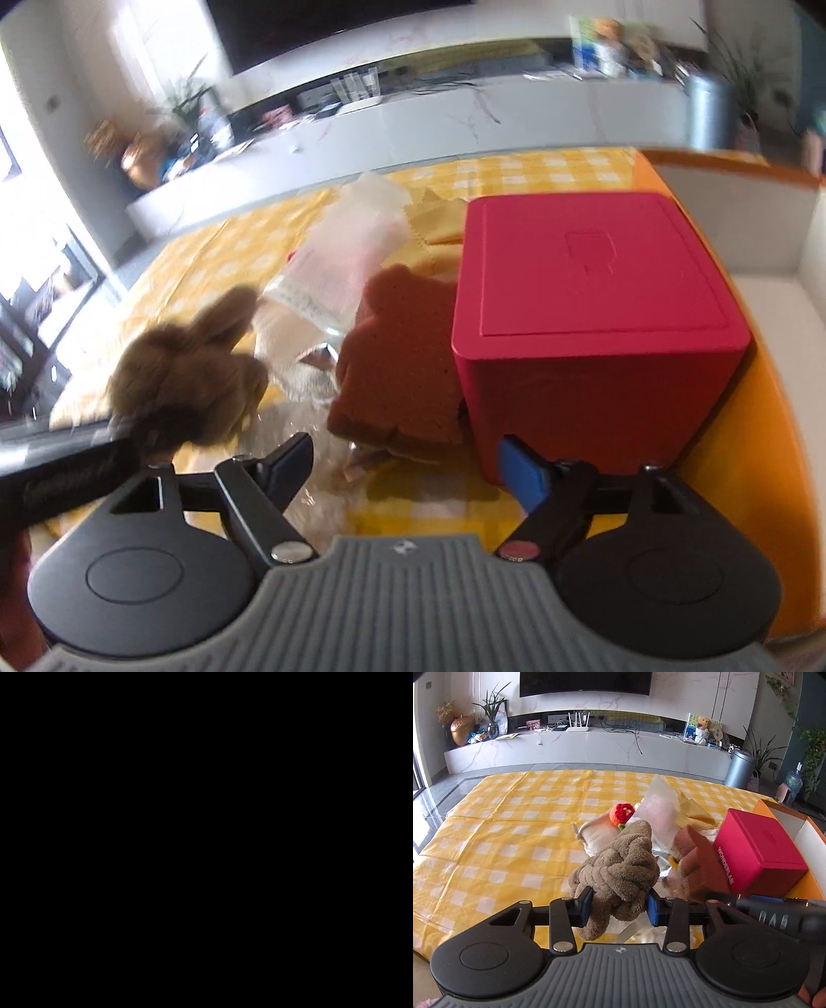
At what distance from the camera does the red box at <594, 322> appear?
roughly 4.9 inches
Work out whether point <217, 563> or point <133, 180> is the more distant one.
point <133, 180>
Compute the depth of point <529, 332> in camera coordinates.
roughly 5.1 inches
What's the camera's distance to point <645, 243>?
roughly 5.6 inches
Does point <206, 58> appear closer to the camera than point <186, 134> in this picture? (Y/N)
Y
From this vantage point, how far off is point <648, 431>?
roughly 5.7 inches
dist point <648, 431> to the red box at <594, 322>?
roughly 2.6 inches
